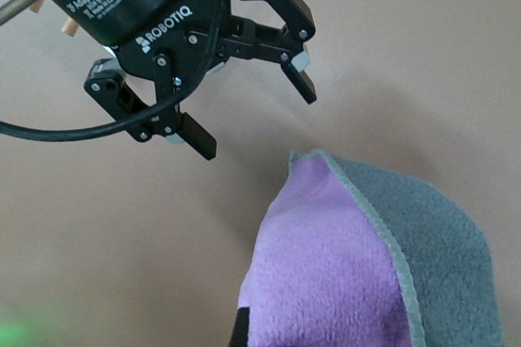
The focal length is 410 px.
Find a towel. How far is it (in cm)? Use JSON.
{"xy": [369, 272], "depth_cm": 15.2}
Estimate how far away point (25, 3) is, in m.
0.253
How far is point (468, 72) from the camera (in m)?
0.421
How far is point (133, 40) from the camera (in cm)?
24.4
